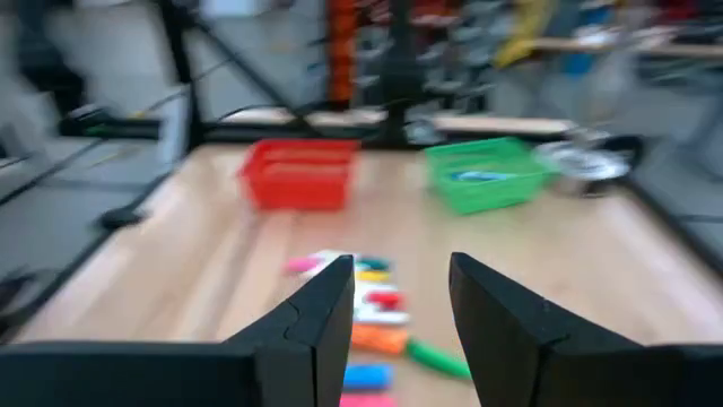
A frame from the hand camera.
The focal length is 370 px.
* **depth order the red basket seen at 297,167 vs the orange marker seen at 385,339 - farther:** red basket
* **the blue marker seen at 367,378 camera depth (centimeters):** 29.4
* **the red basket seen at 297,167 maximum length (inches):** 6.6
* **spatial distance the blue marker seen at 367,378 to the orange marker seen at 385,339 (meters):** 0.039
